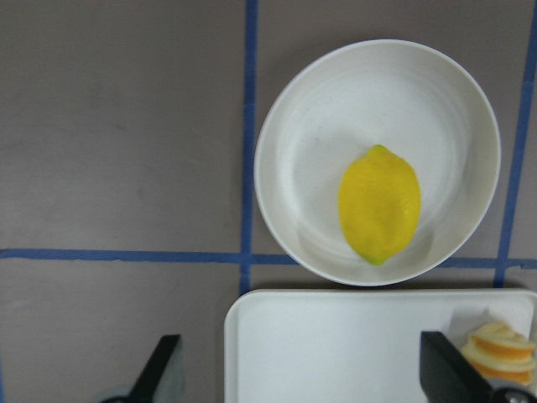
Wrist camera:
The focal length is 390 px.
Would it be a mistake to say the lemon is bigger than the bowl at x=394, y=94?
A: yes
B: no
Answer: A
Once the photo is flipped top to bottom, which side of the frame holds the bowl at x=394, y=94, right or left?
A: left
B: right
Answer: B
To photograph it on a seamless paper sweep, which of the lemon or the bowl at x=394, y=94 would need the longer sheet?
A: the lemon
B: the bowl
Answer: B
If the two vertical halves of the frame changed places, would the part of the bowl at x=394, y=94 be found to the right of the centre line?
A: no
B: yes
Answer: A
To centre the lemon in the photo, should the lemon be slid right or left, as seen from the camera?
A: right
B: left
Answer: B
